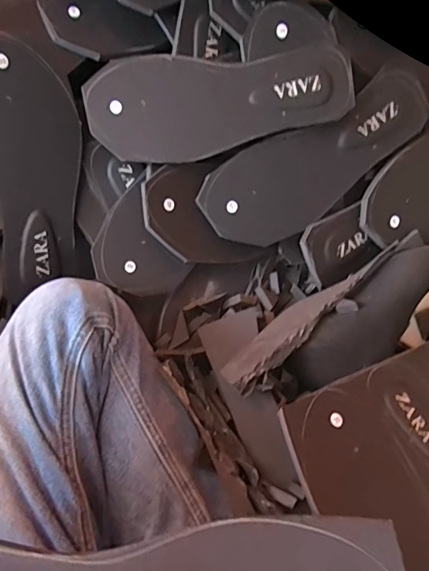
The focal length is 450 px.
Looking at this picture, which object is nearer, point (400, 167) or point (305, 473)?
point (305, 473)

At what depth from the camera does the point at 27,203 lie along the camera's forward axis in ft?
1.453

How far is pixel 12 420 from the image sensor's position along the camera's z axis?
0.355 m

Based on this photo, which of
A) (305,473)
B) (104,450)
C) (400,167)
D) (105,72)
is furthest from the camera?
(400,167)

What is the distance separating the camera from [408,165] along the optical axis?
0.479m

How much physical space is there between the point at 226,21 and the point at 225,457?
0.422 m

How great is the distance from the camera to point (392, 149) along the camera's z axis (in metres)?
0.469

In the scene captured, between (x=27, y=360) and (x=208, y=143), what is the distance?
0.262 metres

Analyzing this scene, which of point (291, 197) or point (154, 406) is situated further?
point (291, 197)

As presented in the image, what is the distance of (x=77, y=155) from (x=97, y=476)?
11.96 inches

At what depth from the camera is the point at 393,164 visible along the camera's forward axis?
47.4 cm

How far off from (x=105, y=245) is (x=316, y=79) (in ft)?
0.864

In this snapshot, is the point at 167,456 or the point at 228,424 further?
the point at 228,424

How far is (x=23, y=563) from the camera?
24.1 cm

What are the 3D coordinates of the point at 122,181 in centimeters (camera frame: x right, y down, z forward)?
(-9.6, -10.9, 46.8)

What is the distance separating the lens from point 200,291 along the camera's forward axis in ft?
1.593

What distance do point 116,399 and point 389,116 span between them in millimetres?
389

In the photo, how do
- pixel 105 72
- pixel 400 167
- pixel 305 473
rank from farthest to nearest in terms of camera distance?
pixel 400 167 → pixel 105 72 → pixel 305 473

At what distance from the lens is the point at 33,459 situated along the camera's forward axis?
0.348 m

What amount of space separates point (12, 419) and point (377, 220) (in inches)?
15.68

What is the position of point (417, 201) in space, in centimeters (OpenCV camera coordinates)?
(22.1, -9.1, 48.5)

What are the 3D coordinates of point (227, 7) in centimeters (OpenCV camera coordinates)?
(1.2, -27.0, 43.2)

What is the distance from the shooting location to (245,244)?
0.464 meters
